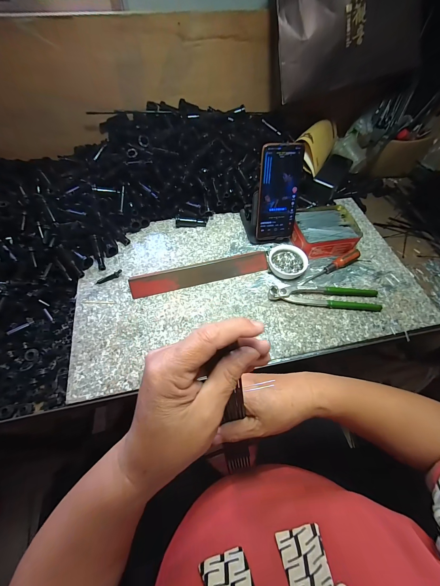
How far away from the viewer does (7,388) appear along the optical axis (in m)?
0.361

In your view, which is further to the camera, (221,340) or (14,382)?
(14,382)

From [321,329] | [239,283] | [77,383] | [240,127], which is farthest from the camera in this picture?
[240,127]

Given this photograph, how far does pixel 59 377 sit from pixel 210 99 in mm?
674

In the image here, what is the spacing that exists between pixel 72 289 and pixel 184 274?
0.215 m

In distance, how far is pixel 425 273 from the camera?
533mm

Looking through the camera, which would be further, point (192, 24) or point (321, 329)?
point (192, 24)

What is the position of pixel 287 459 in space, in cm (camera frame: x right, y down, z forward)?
(12.3, 30.3, 44.5)

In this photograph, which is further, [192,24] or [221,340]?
[192,24]

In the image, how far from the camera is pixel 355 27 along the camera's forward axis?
465mm

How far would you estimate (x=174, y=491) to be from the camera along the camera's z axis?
1.418 ft

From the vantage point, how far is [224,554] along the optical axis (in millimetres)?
220

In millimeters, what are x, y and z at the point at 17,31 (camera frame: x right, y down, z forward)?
(-398, -512, 479)

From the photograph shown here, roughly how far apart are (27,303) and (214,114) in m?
0.566

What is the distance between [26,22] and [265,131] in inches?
20.44

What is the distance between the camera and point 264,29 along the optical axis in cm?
51.5

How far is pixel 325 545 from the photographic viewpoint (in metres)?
0.209

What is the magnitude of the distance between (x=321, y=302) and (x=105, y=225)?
0.449 meters

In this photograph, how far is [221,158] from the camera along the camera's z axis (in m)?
0.575

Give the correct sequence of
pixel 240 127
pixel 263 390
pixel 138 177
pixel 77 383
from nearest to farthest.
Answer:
pixel 263 390
pixel 77 383
pixel 138 177
pixel 240 127

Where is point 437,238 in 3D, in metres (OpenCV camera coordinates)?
(0.515, -0.129, 0.580)

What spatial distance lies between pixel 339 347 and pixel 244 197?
0.373 meters

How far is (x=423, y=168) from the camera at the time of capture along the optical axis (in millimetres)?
674
